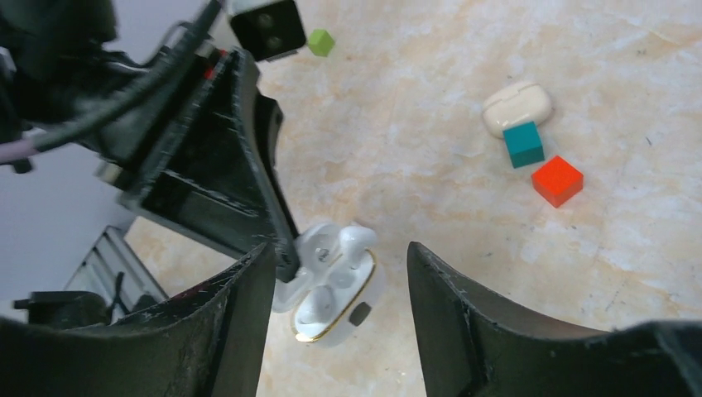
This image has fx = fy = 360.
In terms of distance to the camera, which is greater: the point at (485, 155) or the point at (166, 154)?
the point at (485, 155)
If you measured straight from the point at (166, 154) to the open white charging case seen at (331, 304) with a ruler, what would you get? Round it.
11 cm
Going by depth from the camera, is the point at (342, 51) the nearer one relative to the open white charging case seen at (331, 304)?
no
farther from camera: the point at (61, 299) or the point at (269, 159)?
the point at (61, 299)
What's the depth to the point at (599, 264)? Round it.
25 cm
Depth estimate for the point at (311, 93), please. Round it.
49 cm
What's the straight distance from the point at (311, 93) over to the point at (342, 51)? Round it.
7 cm
